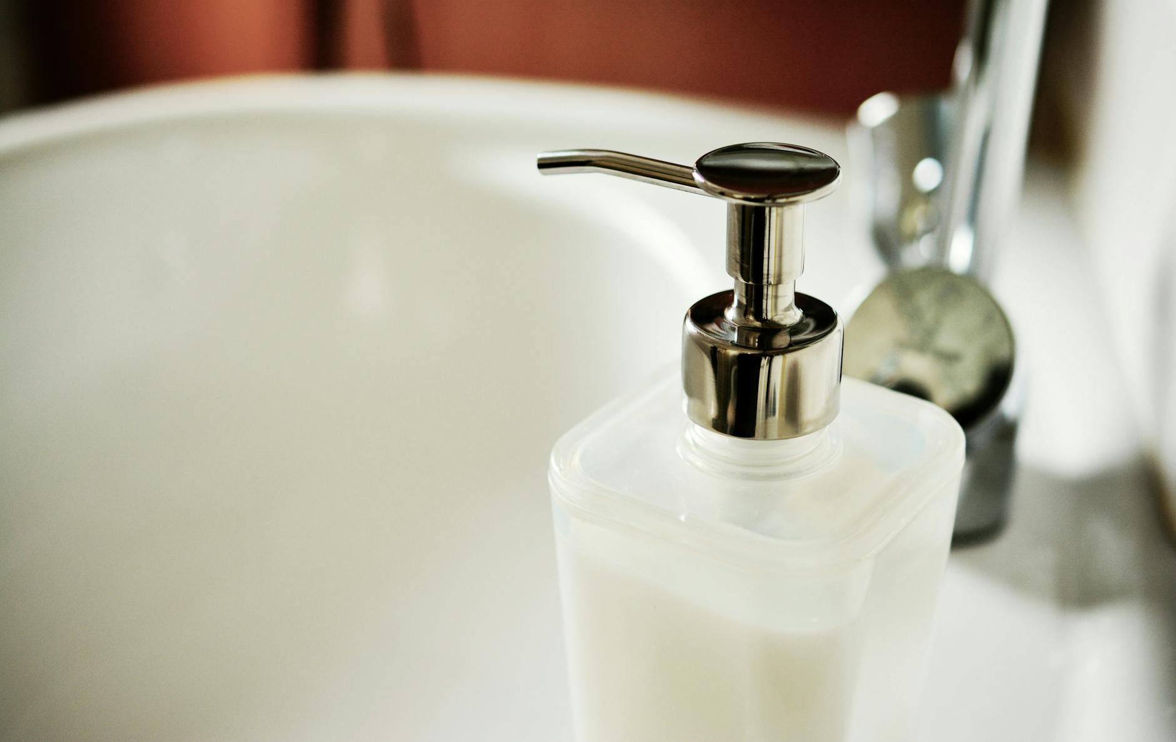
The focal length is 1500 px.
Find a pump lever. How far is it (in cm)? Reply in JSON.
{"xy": [717, 171], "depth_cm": 30.0}
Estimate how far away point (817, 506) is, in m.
0.32
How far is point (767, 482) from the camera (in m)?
0.32
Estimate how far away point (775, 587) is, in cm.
30.5
